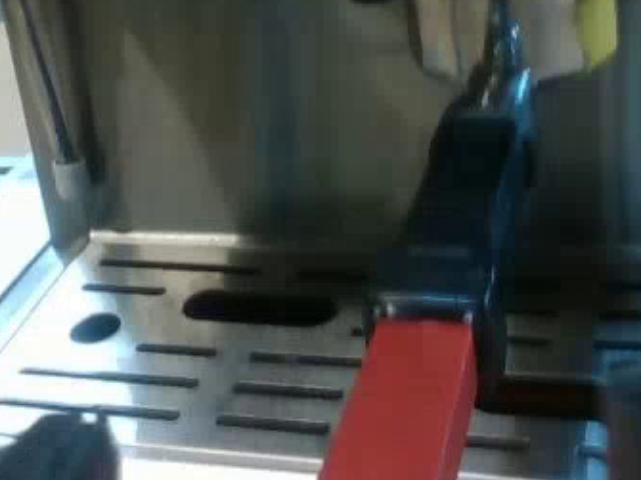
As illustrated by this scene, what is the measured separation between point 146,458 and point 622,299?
16.0 cm

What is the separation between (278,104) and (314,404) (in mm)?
111

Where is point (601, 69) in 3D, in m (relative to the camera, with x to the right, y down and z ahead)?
(0.089, -0.054, 0.369)

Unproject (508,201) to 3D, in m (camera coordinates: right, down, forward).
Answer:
(0.041, -0.008, 0.258)

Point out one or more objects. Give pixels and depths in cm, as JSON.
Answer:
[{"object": "handle", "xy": [456, 251], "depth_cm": 23.6}]

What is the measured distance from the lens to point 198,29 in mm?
404

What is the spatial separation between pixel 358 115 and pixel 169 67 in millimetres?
71

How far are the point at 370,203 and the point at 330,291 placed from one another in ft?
0.118

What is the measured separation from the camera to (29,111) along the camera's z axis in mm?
447

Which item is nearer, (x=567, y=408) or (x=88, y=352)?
(x=567, y=408)

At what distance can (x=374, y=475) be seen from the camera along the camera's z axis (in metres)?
0.197

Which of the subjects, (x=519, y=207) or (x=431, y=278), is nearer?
(x=431, y=278)

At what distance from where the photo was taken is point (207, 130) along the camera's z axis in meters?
0.426

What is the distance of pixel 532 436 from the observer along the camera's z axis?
33.5 centimetres

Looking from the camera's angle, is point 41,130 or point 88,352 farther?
point 41,130

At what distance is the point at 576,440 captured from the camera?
1.084 ft

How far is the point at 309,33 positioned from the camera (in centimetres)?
39.2

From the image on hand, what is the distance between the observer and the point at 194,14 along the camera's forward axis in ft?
1.317
